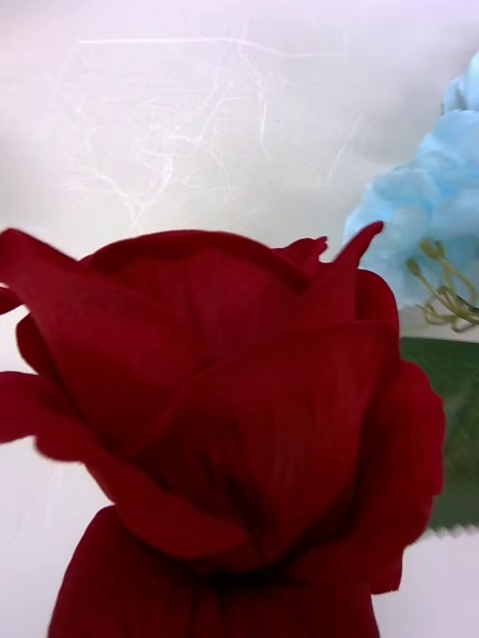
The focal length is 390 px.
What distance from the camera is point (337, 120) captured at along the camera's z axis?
0.217m

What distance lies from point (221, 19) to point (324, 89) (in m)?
0.066

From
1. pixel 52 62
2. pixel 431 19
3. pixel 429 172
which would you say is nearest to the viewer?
pixel 429 172

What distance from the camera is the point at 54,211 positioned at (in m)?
0.197

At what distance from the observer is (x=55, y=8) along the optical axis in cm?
19.5

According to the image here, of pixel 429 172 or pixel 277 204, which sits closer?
pixel 429 172

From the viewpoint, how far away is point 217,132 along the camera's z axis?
208 millimetres

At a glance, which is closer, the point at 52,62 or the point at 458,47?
the point at 52,62

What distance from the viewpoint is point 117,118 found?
20.0 centimetres

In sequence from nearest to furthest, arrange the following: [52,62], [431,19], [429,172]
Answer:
[429,172] < [52,62] < [431,19]

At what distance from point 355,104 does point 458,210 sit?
0.115 meters

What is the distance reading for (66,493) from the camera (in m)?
0.200

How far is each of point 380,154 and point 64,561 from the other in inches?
10.97

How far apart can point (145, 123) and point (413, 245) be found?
14.7cm

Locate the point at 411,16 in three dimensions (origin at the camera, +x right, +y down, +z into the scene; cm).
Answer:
(10.0, -17.4, 22.2)

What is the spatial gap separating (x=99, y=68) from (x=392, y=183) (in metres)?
0.159

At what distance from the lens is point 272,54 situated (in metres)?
0.211

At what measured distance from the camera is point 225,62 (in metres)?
0.207

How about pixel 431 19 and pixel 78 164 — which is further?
pixel 431 19

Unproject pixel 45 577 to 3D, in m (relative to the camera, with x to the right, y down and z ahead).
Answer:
(-0.099, 0.134, 0.200)

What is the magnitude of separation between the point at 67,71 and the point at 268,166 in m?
0.113

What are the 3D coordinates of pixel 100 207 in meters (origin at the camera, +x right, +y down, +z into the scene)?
(-0.070, -0.057, 0.200)

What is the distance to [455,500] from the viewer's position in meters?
0.126
